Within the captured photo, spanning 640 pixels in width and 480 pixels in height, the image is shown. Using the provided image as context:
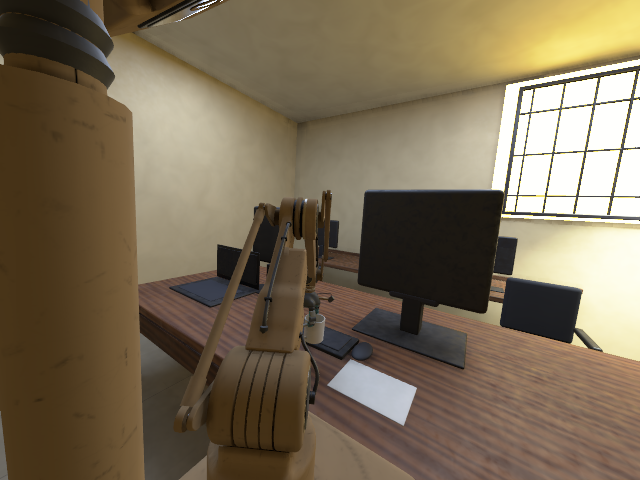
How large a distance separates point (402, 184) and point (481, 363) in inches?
108.86

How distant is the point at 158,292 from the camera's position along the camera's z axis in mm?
1692

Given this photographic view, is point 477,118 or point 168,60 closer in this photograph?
point 168,60

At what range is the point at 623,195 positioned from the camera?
7.463 ft

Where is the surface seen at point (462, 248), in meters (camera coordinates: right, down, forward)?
(0.676, 0.040, 1.117)

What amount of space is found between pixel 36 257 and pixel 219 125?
3.613m

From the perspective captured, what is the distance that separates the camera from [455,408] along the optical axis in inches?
31.90

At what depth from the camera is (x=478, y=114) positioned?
9.453ft

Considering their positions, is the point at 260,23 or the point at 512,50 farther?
the point at 512,50

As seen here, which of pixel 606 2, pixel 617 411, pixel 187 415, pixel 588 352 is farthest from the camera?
pixel 606 2

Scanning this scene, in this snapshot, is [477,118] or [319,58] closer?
[319,58]

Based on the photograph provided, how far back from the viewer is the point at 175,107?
2672mm

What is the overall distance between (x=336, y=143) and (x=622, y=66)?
312.1cm

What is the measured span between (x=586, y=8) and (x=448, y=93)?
134.0 centimetres

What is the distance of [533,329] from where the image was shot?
1.828 m

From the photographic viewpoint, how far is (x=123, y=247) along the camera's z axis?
4.73 inches

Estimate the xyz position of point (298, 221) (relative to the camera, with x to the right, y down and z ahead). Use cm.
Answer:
(-4.8, -4.1, 52.5)

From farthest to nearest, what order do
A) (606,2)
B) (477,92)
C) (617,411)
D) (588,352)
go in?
1. (477,92)
2. (606,2)
3. (588,352)
4. (617,411)

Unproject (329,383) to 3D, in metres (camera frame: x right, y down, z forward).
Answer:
(0.036, 0.541, 0.888)

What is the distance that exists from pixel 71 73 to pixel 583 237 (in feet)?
12.176

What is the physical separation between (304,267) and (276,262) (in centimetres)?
5.2

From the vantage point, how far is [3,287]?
96 millimetres

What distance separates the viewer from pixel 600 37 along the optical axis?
200.8 cm
